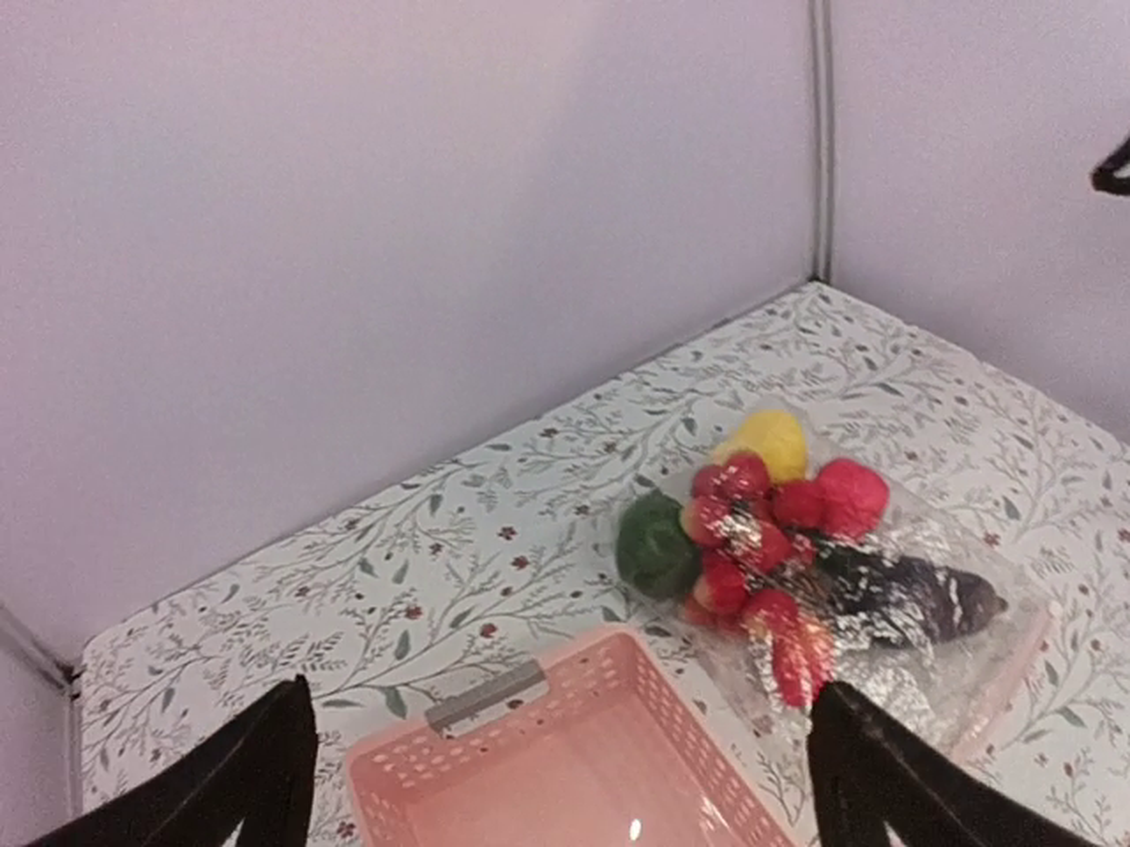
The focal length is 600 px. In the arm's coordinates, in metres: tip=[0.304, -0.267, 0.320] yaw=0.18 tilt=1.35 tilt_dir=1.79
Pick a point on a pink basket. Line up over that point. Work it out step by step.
Pink basket: pixel (606, 759)
Spot straight below the gripper: below the picture
Error right in the picture: about -0.016 m
Error up in the picture: about 0.103 m
Picture right, in the arm's axes = (cos(yaw), sin(yaw)) = (cos(0.18), sin(0.18)) = (0.984, 0.179)
Picture up, in the arm's axes = (-sin(yaw), cos(yaw)) = (-0.179, 0.984)
Move = error right * picture right + error up * picture up = -0.016 * (0.984, 0.179) + 0.103 * (-0.179, 0.984) = (-0.034, 0.098) m
Goal = tip + move = (0.304, -0.267) + (-0.034, 0.098) = (0.270, -0.169) m
Length of the move = sqrt((-0.034)^2 + 0.098^2) = 0.104 m
Lined up already (within 0.02 m)? 0.104 >= 0.02, so no
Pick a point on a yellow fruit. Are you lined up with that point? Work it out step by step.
Yellow fruit: pixel (770, 433)
Spot straight below the gripper: below the picture
Error right in the picture: about 0.136 m
Error up in the picture: about 0.316 m
Picture right, in the arm's axes = (cos(yaw), sin(yaw)) = (cos(0.18), sin(0.18)) = (0.984, 0.179)
Picture up, in the arm's axes = (-sin(yaw), cos(yaw)) = (-0.179, 0.984)
Move = error right * picture right + error up * picture up = 0.136 * (0.984, 0.179) + 0.316 * (-0.179, 0.984) = (0.077, 0.335) m
Goal = tip + move = (0.304, -0.267) + (0.077, 0.335) = (0.381, 0.068) m
Length of the move = sqrt(0.077^2 + 0.335^2) = 0.344 m
Lined up (within 0.02 m)? 0.344 >= 0.02, so no
